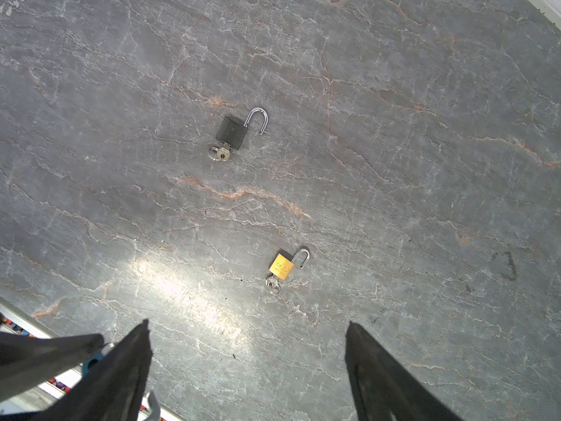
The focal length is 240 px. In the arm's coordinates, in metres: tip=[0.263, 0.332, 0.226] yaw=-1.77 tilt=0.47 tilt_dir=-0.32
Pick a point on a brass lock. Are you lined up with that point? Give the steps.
Brass lock: at (282, 265)
Where the gripper would land: (235, 244)
Offset right in the image ≈ 0.060 m
Offset up in the image ≈ -0.025 m
Image right, in the arm's axes = (cos(yaw), sin(yaw)) = (cos(-1.77), sin(-1.77)) = (-0.198, -0.980)
Image up, in the arm's axes = (-sin(yaw), cos(yaw)) = (0.980, -0.198)
Move = offset right × image right + offset up × image up = 0.060 × (-0.198, -0.980) + (-0.025) × (0.980, -0.198) = (-0.036, -0.054) m
Goal = tip + move = (0.263, 0.332) + (-0.036, -0.054) = (0.227, 0.278) m
Length of the move = √((-0.036)² + (-0.054)²) = 0.065 m
Lined up (within 0.02 m)? 0.065 ≥ 0.02, so no
